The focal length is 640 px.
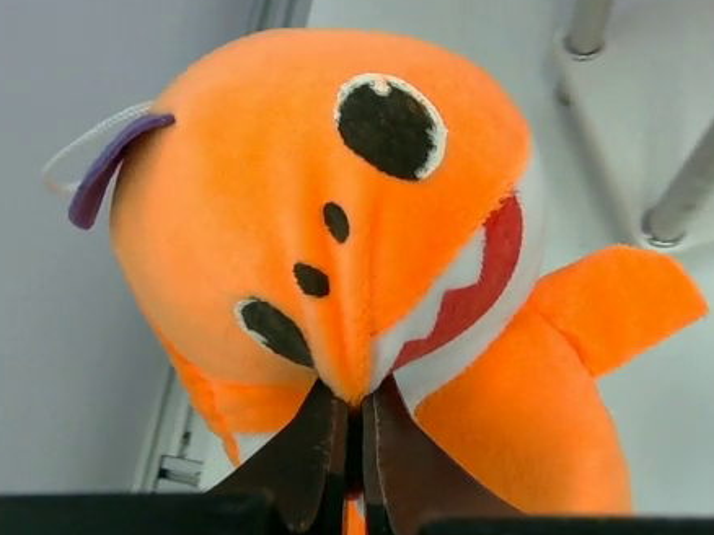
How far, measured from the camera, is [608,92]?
1.572ft

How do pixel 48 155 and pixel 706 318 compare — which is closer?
pixel 48 155

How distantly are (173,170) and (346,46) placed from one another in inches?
1.77

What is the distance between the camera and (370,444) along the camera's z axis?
0.310 ft

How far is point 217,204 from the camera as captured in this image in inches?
4.95

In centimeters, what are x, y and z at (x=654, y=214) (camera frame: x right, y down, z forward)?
(19.6, -3.5, 42.2)

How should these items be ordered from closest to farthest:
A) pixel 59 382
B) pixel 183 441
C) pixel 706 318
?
1. pixel 59 382
2. pixel 706 318
3. pixel 183 441

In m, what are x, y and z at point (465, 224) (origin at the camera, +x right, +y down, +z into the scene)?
(0.022, -0.008, 0.128)

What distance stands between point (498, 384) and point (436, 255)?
0.044 m

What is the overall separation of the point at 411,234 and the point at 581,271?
6.4 centimetres

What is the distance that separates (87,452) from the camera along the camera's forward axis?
473 millimetres

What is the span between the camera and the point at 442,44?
0.593 meters

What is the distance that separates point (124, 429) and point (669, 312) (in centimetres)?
46.3

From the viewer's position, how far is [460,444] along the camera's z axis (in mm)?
148

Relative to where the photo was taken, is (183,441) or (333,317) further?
(183,441)

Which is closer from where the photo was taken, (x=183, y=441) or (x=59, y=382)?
(x=59, y=382)

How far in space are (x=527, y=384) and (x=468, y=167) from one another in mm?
57

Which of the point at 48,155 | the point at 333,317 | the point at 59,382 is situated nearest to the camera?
the point at 333,317

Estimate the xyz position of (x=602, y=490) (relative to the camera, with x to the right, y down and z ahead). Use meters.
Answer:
(0.059, 0.053, 0.150)

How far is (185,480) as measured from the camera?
50.5 cm

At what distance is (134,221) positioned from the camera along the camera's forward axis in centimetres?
13.5

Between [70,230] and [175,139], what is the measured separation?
0.340 meters

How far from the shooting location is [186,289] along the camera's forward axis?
130 millimetres
